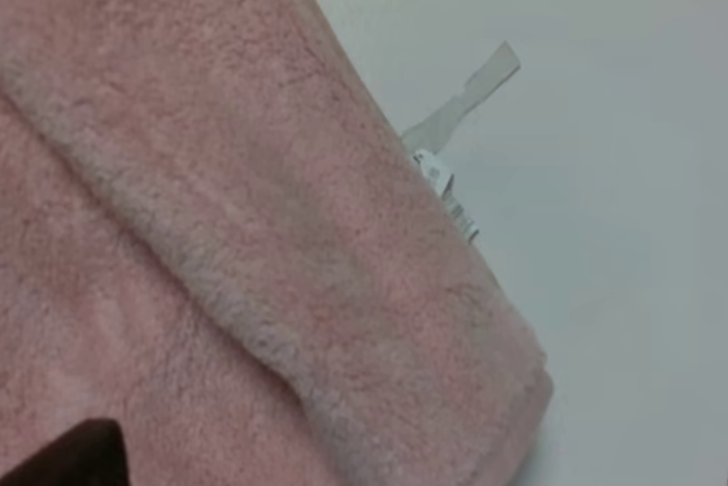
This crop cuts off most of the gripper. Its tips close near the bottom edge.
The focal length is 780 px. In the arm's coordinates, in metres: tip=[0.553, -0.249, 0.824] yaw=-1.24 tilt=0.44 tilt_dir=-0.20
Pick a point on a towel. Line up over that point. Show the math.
Towel: at (230, 274)
Spot straight below the gripper: (387, 432)
Error right in the image ≈ -0.030 m
Error up in the image ≈ 0.030 m
Image right, in the arm's axes = (cos(yaw), sin(yaw)) = (cos(-1.24), sin(-1.24)) = (0.325, -0.946)
Image up, in the arm's axes = (-sin(yaw), cos(yaw)) = (0.946, 0.325)
Move = error right · image right + error up · image up = -0.030 · (0.325, -0.946) + 0.030 · (0.946, 0.325) = (0.019, 0.038) m
New position = tip + move = (0.553, -0.249) + (0.019, 0.038) = (0.572, -0.211) m
Distance to move = √(0.019² + 0.038²) = 0.042 m
Already lined up (within 0.02 m)? 0.042 ≥ 0.02, so no
